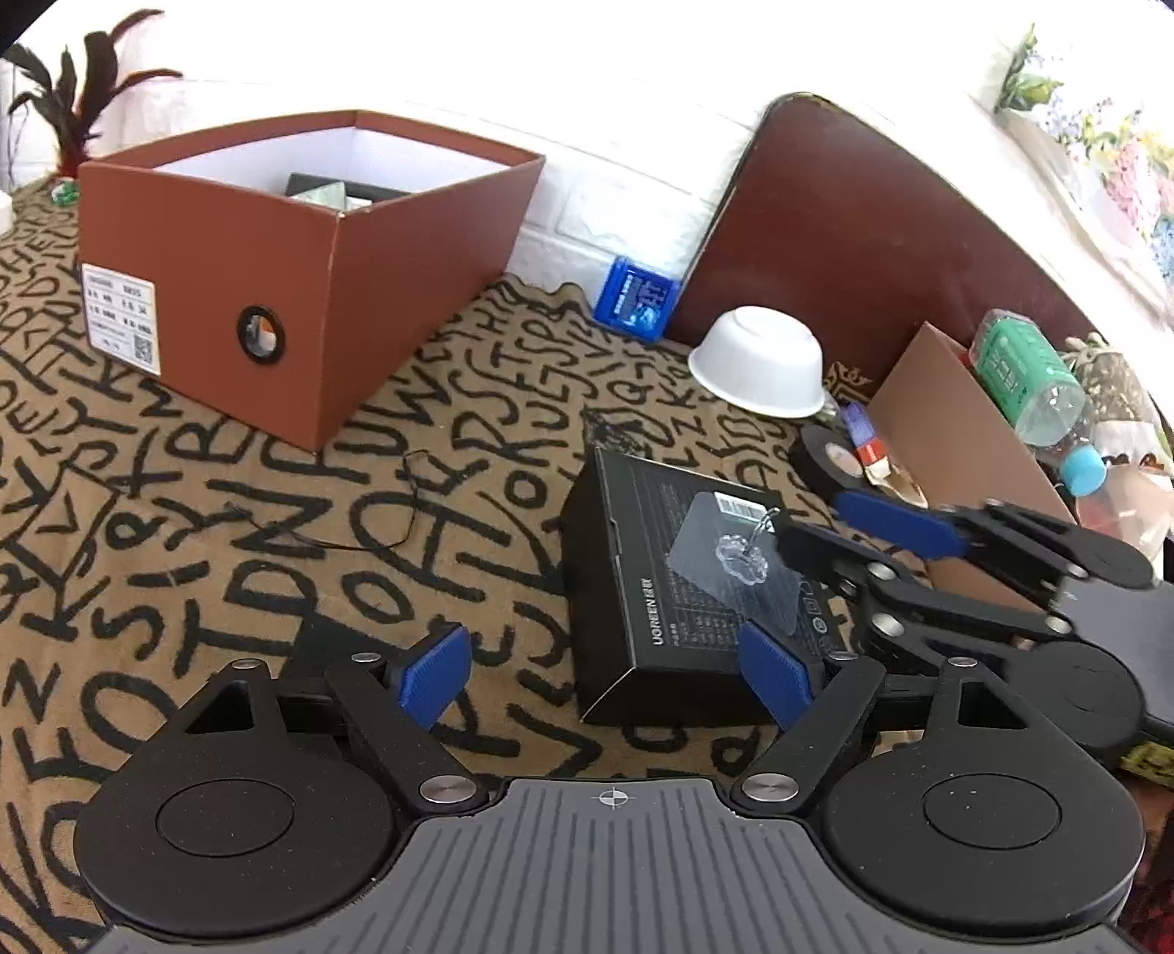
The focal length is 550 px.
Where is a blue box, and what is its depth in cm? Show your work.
Pixel: (637, 299)
Endpoints: (605, 286), (669, 315)
Span in the image = sqrt((669 - 605)^2 + (315 - 286)^2) = 70 px
Actual span: about 5.6 cm
Depth = focal length * actual span / span in the image = 550 * 5.6 / 70 = 44.0 cm
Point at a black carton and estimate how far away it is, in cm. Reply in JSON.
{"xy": [654, 647], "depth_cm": 16.1}
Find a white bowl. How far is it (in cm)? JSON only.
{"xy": [760, 359], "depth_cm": 37.9}
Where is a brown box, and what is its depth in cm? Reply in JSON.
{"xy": [197, 256], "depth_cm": 15.7}
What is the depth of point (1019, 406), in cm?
29.1
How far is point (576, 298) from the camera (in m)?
0.414
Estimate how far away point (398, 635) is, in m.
0.171
